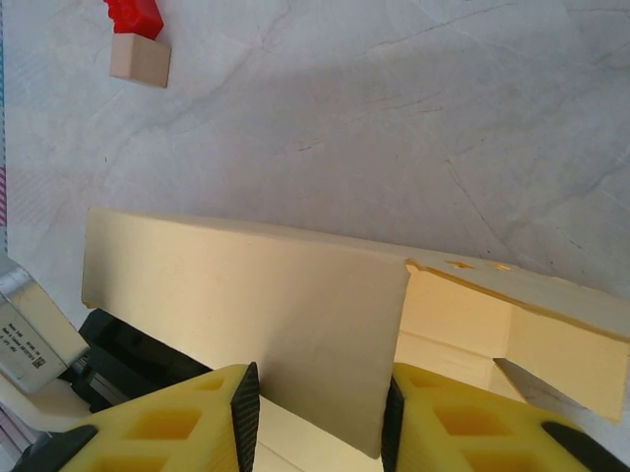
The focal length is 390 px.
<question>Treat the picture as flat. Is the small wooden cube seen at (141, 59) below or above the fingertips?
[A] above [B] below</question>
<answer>[A] above</answer>
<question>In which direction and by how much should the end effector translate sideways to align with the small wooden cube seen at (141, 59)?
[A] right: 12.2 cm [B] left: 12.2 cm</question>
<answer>[B] left: 12.2 cm</answer>
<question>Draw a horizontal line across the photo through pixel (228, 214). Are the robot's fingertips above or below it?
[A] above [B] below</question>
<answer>[B] below</answer>
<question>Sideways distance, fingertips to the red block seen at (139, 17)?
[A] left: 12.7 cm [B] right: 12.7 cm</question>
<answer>[A] left: 12.7 cm</answer>
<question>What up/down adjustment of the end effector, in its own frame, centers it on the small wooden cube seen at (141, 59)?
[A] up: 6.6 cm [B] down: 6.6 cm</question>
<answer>[A] up: 6.6 cm</answer>
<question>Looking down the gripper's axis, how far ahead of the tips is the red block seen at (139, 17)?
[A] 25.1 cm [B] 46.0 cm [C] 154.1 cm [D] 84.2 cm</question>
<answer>[A] 25.1 cm</answer>
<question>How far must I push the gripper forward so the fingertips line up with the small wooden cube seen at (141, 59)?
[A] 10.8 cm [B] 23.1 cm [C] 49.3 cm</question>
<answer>[B] 23.1 cm</answer>
